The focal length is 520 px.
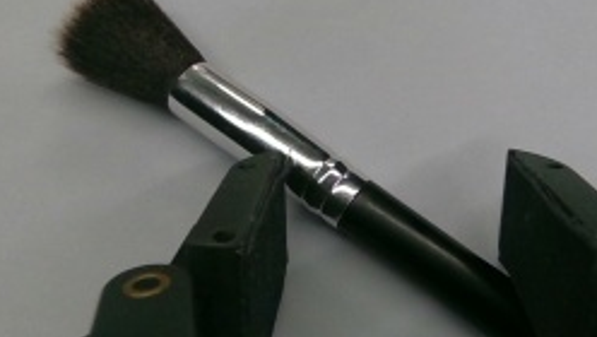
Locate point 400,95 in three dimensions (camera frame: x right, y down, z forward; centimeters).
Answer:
(2.5, -1.8, 12.4)

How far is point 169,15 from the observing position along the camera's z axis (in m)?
0.137

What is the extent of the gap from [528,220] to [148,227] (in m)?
0.075

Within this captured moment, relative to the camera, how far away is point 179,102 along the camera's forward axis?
0.117 metres

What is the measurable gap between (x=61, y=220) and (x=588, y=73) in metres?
0.128

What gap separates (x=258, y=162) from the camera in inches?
3.53

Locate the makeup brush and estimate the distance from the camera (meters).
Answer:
[241, 126], 0.099 meters

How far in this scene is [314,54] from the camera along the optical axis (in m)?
0.130

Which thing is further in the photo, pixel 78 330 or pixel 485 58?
pixel 485 58

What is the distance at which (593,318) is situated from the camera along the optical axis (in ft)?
0.215

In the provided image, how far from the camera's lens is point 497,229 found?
10.8 centimetres

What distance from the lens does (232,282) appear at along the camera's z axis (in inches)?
2.61

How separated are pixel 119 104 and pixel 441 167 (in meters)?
0.076

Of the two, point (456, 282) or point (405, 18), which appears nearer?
point (456, 282)

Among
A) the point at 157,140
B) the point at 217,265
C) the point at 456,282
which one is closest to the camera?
the point at 217,265

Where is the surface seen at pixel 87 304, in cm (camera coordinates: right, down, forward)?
(-4.1, 2.7, 10.6)

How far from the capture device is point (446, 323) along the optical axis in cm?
10.1

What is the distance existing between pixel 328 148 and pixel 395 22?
0.041 metres
